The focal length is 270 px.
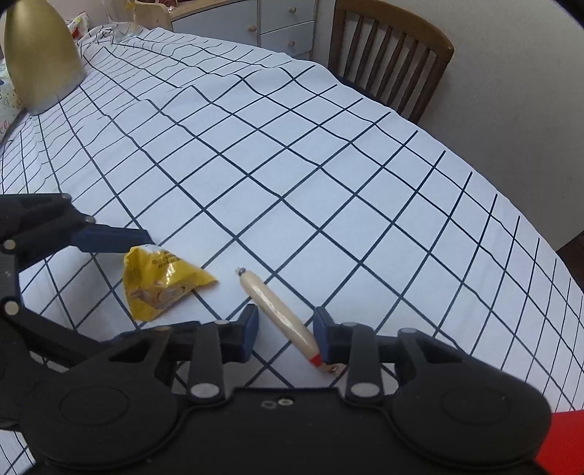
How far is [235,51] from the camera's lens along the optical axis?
0.330 meters

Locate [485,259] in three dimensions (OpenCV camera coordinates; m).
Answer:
(0.180, 0.009, 0.198)

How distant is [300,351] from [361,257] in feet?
0.265

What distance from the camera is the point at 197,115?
25.7cm

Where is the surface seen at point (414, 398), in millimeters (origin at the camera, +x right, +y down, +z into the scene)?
(29, 34, 50)

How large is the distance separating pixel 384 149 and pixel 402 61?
2.394 feet

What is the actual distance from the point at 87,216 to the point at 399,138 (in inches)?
11.35

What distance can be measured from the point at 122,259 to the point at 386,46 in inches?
38.02

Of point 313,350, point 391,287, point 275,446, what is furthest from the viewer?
point 391,287

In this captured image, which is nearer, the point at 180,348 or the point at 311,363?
the point at 180,348

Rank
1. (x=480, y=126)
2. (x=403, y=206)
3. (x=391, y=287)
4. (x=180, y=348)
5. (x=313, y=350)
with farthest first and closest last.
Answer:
(x=480, y=126) → (x=403, y=206) → (x=391, y=287) → (x=313, y=350) → (x=180, y=348)

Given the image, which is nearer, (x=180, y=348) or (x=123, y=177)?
(x=180, y=348)

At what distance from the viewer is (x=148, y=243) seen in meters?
0.185

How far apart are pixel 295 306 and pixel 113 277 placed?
0.454ft

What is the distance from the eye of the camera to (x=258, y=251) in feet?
0.629

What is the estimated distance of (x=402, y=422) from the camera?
0.043m

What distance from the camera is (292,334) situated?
0.520 ft

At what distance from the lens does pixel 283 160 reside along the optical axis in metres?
0.230

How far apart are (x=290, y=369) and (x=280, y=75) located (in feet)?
1.023

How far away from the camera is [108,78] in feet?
1.027

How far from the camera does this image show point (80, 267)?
0.581ft

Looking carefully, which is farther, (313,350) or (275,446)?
(313,350)

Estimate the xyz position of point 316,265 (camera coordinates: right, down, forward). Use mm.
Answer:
(21, 11, 189)
